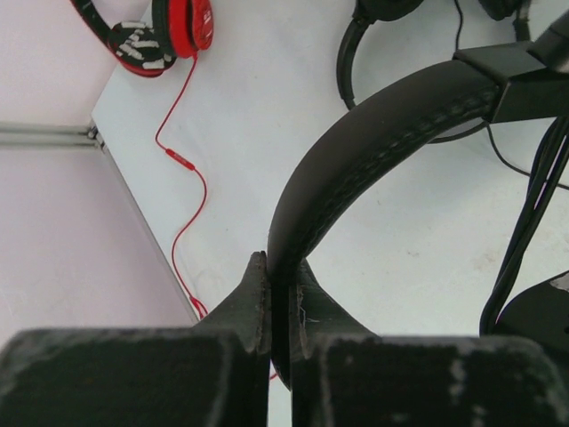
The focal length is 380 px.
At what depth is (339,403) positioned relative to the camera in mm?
31

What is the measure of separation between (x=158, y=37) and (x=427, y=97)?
0.44 m

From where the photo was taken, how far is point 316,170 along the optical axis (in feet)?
0.34

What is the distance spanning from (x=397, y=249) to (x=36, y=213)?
1.764 feet

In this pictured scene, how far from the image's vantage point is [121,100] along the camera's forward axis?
62.2 centimetres

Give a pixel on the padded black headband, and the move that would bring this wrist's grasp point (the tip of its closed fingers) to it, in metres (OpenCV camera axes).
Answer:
[372, 151], offset (0.022, -0.033, -0.057)

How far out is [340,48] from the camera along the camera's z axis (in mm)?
365

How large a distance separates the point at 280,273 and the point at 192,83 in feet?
1.56

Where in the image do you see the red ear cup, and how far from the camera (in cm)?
[192,22], 44.1 cm

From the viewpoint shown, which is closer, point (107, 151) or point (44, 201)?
point (44, 201)

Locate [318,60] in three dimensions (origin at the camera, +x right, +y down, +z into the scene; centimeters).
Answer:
(3.7, -16.6, 41.3)

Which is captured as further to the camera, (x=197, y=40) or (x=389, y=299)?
(x=197, y=40)

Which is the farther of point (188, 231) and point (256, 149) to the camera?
point (188, 231)

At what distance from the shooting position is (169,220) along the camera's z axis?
1.943ft

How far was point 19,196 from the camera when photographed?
23.06 inches

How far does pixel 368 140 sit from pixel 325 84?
0.34 m

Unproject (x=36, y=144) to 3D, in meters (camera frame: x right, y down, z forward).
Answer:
(-0.422, -0.118, 0.652)

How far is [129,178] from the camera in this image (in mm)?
637

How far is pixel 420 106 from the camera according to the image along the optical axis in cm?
9.1
